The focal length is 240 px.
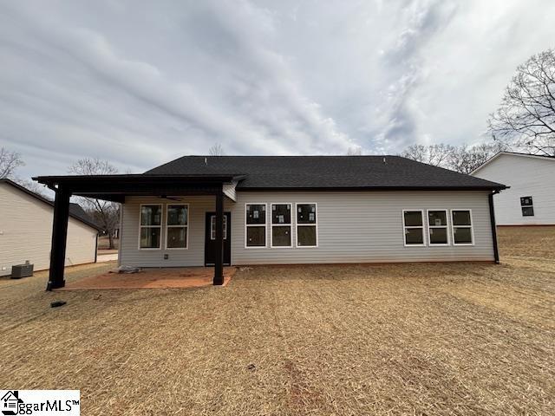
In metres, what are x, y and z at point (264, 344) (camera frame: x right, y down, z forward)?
(-0.20, 2.04, 3.63)

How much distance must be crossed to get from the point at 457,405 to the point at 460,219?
32.6 ft

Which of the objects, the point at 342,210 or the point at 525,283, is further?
the point at 342,210

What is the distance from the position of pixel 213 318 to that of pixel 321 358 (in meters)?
2.31

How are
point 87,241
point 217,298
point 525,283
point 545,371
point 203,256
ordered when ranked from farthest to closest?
point 87,241, point 203,256, point 525,283, point 217,298, point 545,371

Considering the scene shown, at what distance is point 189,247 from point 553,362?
9801mm

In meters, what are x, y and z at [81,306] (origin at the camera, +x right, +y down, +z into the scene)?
(-4.40, 2.21, 5.46)

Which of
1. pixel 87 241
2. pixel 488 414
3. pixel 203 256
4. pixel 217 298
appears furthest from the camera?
pixel 87 241

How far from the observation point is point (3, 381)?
2.79 m

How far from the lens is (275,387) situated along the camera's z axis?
8.67 ft

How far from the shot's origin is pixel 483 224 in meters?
10.1

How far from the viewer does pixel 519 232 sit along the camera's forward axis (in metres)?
15.6

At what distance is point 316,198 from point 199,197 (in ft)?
15.6

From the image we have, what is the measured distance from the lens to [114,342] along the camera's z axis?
373 cm

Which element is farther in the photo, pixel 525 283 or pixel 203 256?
pixel 203 256

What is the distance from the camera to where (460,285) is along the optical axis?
689cm

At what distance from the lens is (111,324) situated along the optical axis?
4.43 metres

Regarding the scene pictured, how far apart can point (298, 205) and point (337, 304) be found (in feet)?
17.0

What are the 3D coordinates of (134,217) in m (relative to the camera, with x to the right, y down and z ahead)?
(-5.81, 0.41, 9.90)

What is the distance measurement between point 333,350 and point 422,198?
8997 millimetres

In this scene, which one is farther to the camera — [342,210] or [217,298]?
[342,210]

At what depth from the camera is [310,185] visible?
10.1 meters

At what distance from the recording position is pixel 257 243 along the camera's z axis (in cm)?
990
